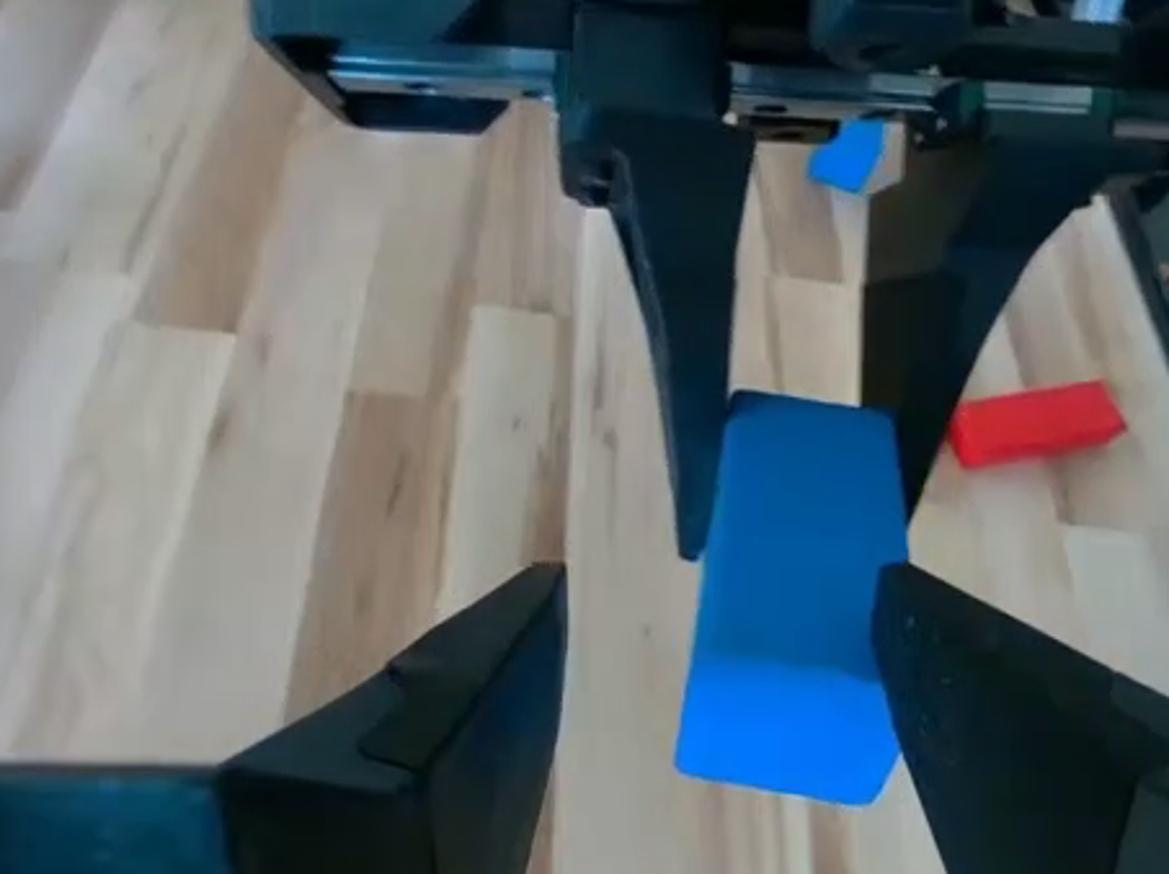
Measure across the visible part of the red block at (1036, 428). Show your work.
Actual size ≈ 3.1 cm
Opposite edges: (1030, 390), (1041, 456)
Size in pixels = sqrt((1041 - 1030)^2 + (456 - 390)^2) = 67 px
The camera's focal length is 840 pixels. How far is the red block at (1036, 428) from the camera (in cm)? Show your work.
Distance from the camera = focal length * actual size / size in pixels = 840 * 3.1 / 67 = 38.9 cm
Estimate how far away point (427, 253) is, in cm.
36.7
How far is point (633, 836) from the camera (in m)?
0.279
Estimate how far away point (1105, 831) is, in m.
0.064
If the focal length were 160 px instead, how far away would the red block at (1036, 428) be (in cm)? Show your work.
Distance from the camera = focal length * actual size / size in pixels = 160 * 3.1 / 67 = 7.4 cm
